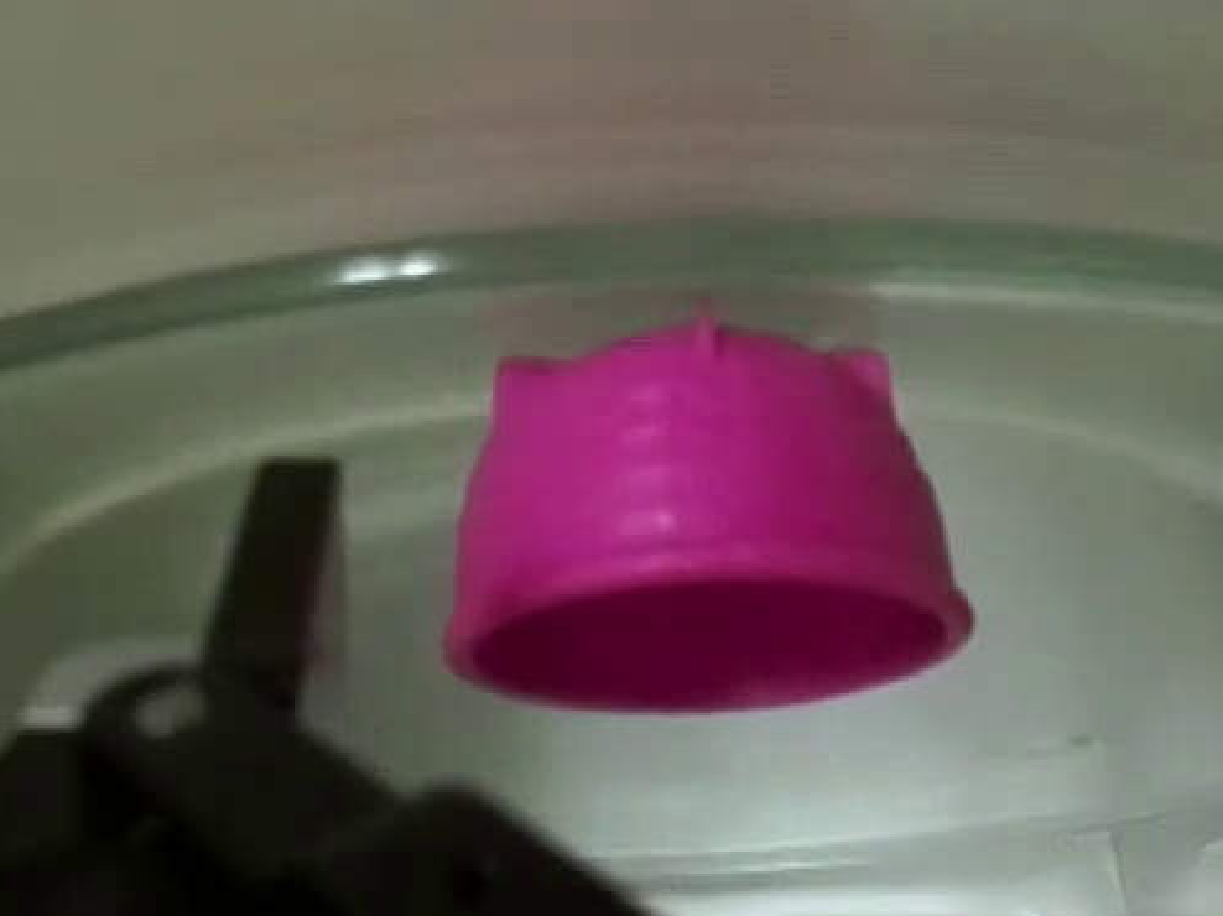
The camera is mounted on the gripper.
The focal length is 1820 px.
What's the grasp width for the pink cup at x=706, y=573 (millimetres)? 53
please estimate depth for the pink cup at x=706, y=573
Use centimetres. 18.4
